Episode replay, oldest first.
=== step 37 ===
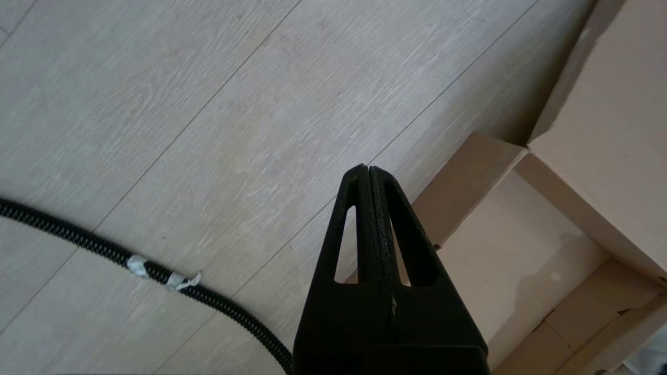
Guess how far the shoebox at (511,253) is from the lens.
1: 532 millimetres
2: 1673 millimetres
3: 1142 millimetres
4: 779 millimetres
1
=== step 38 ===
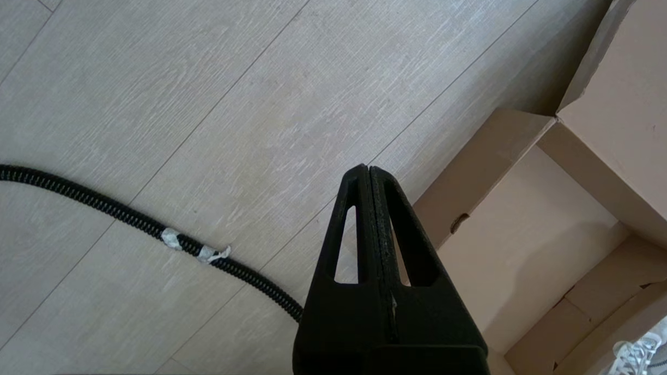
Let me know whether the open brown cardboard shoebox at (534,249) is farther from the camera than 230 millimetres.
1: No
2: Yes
2
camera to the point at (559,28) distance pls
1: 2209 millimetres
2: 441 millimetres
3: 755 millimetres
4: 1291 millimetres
2
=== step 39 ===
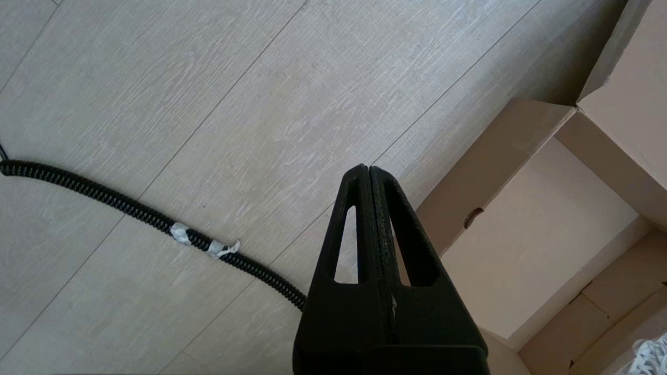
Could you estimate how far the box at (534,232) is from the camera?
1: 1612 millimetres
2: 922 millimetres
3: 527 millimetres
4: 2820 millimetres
3
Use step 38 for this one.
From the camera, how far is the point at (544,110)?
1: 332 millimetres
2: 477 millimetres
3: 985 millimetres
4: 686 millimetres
2
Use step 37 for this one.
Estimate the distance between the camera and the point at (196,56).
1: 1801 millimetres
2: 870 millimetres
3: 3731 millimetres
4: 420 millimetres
4
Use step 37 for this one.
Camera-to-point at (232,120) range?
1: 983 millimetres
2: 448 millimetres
2
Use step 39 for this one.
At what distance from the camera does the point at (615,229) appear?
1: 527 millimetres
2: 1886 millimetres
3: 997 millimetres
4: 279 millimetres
1
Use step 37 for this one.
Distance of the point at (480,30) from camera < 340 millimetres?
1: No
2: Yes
1
